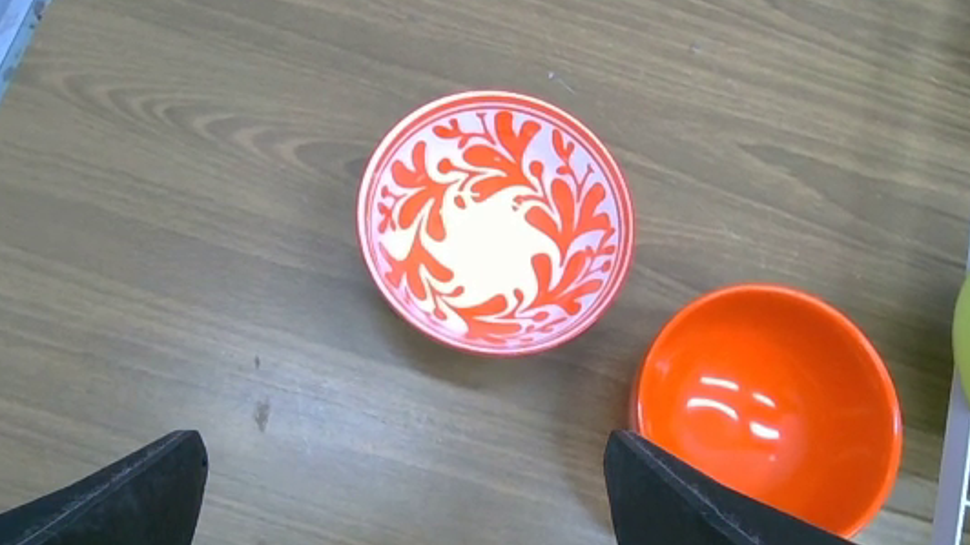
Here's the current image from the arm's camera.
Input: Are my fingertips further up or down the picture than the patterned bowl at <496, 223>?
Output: Down.
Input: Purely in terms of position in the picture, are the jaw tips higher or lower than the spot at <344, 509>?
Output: Higher.
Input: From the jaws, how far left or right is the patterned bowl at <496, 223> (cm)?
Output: Right: 3.6 centimeters.
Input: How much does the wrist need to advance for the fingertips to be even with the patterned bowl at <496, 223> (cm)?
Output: 18.3 centimeters.
